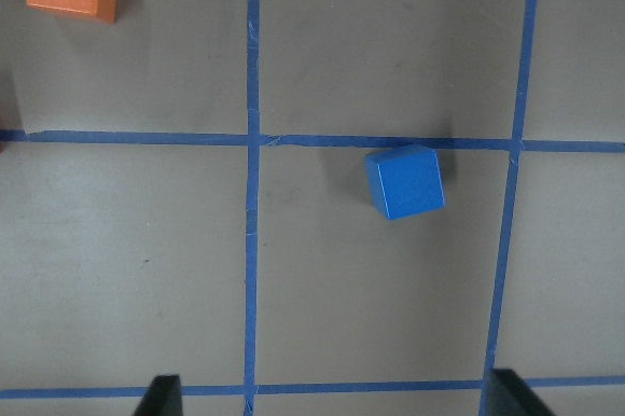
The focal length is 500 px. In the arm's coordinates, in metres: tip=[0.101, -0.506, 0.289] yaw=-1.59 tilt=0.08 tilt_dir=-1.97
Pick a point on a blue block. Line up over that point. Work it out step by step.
Blue block: at (404, 176)
Going straight down, the gripper lands at: (281, 221)
Offset right in the image ≈ 0.096 m
Offset up in the image ≈ 0.043 m
Image right, in the arm's axes = (cos(yaw), sin(yaw)) = (cos(-1.59), sin(-1.59)) = (-0.019, -1.000)
Image up, in the arm's axes = (-sin(yaw), cos(yaw)) = (1.000, -0.019)
Move = offset right × image right + offset up × image up = 0.096 × (-0.019, -1.000) + 0.043 × (1.000, -0.019) = (0.041, -0.097) m
Target = tip + move = (0.101, -0.506) + (0.041, -0.097) = (0.142, -0.603) m
Length of the move = √(0.041² + (-0.097)²) = 0.105 m
Lined up before the move (within 0.02 m)? 0.105 ≥ 0.02, so no
